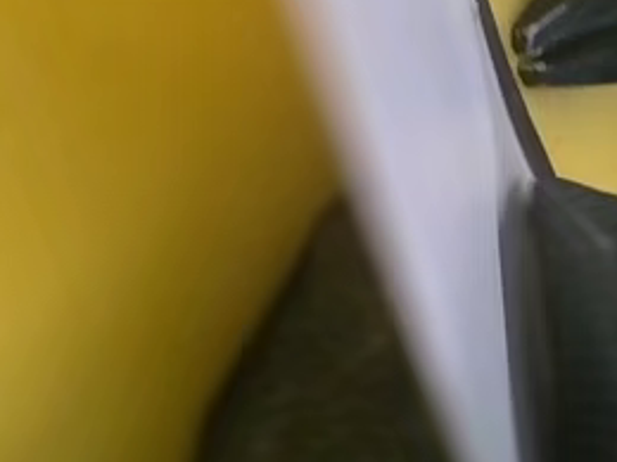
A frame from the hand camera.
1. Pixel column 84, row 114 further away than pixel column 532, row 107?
No.
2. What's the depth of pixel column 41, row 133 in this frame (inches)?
2.8 inches.
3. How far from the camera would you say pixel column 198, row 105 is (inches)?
3.1 inches.
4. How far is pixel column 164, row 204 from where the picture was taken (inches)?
3.0 inches.
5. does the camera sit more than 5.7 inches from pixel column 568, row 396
No.
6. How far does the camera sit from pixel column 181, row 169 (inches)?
3.0 inches.
